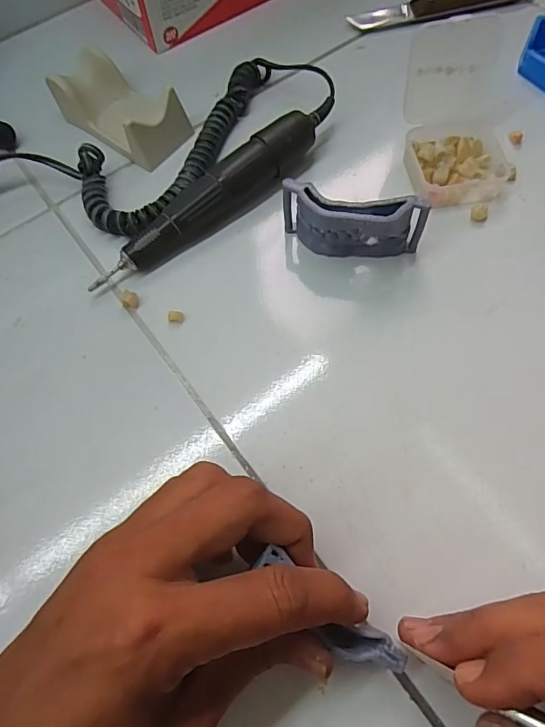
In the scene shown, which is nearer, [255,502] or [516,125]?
[255,502]

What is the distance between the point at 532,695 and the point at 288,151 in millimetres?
290

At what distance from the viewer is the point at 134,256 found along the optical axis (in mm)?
282

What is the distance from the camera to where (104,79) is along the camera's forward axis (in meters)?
0.338

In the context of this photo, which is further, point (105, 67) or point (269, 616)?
point (105, 67)

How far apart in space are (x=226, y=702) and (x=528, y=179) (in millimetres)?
333

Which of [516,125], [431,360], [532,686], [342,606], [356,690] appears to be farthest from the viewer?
[516,125]

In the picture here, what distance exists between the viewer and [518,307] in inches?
10.73

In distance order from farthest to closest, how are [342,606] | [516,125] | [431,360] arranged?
1. [516,125]
2. [431,360]
3. [342,606]

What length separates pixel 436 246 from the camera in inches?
11.42

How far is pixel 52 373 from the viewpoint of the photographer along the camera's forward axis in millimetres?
355

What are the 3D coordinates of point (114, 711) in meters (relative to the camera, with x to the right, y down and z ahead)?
(-0.047, 0.102, 0.139)

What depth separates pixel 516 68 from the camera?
348 mm

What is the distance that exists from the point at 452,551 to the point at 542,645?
3.01 inches

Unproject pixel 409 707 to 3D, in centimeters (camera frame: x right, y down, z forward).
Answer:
(5.8, 14.5, 19.9)

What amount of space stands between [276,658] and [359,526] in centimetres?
7.0

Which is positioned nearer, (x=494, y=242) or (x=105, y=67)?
(x=494, y=242)

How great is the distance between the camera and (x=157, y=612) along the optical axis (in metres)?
0.147

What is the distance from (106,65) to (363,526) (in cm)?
34.8

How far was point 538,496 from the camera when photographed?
23.1 centimetres

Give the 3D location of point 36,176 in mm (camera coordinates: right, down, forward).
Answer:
(-164, -130, 330)

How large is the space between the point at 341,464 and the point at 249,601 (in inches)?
3.86

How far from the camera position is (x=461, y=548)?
22.4 cm
